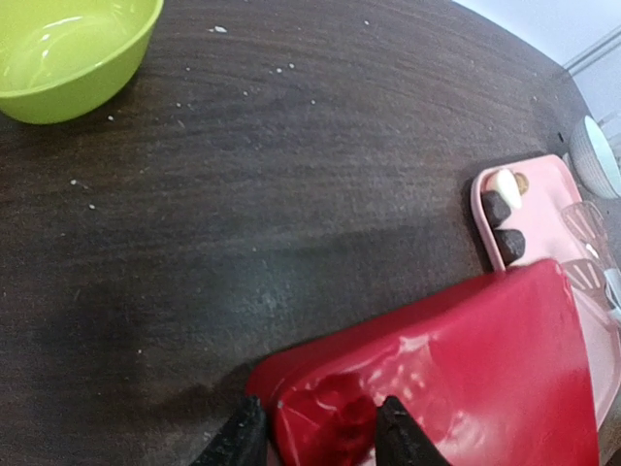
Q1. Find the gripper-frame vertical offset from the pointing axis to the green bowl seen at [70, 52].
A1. Up by 136 millimetres

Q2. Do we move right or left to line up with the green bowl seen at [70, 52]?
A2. Left

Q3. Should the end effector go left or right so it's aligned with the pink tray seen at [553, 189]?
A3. Right

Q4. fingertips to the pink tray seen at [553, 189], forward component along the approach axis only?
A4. ~235 millimetres

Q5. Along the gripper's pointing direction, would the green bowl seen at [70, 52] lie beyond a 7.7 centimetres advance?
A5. Yes

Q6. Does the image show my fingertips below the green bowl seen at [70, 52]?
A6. Yes

